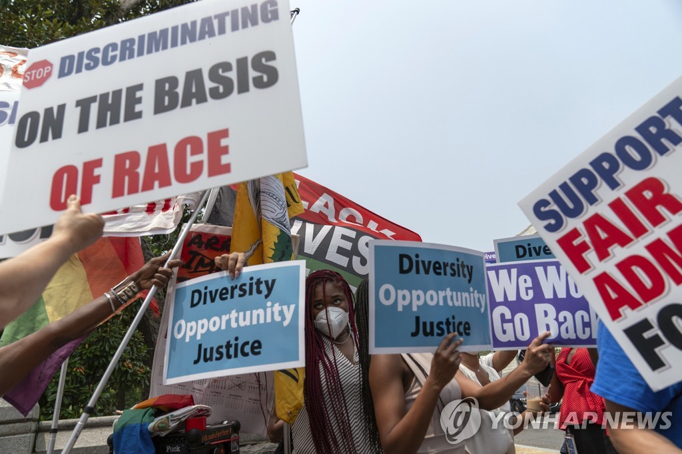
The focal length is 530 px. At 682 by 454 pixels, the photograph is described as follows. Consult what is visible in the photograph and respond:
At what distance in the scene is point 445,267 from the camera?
2463 millimetres

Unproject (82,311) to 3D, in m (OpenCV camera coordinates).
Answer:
(-1.29, 0.42, 2.67)

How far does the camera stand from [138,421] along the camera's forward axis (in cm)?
276

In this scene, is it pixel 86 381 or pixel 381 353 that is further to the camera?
pixel 86 381

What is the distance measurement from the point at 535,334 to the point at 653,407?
1371 mm

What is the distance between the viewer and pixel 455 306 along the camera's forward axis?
2.41m

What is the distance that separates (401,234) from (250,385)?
2.54 m

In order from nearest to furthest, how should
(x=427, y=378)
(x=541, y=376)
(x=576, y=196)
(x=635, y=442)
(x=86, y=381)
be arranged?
1. (x=635, y=442)
2. (x=576, y=196)
3. (x=427, y=378)
4. (x=541, y=376)
5. (x=86, y=381)

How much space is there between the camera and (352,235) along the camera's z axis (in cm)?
443

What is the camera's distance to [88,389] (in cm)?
720

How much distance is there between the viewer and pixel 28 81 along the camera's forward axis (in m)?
2.11

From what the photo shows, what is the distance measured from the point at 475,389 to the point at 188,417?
4.83 feet

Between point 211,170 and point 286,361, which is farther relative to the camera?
point 286,361

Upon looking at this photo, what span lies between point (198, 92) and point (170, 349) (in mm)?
1318

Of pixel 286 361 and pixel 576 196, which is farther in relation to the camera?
pixel 286 361

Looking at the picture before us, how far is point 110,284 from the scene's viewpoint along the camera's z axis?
381cm

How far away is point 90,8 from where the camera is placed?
9062 millimetres

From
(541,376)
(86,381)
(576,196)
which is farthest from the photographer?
(86,381)

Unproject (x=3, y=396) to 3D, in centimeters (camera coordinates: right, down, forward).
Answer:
(-174, 87, 274)

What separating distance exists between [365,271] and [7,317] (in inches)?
128

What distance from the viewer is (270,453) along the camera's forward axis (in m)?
5.54

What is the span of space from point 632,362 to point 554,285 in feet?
4.79

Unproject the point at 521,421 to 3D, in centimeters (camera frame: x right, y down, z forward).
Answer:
(105, 114, 311)
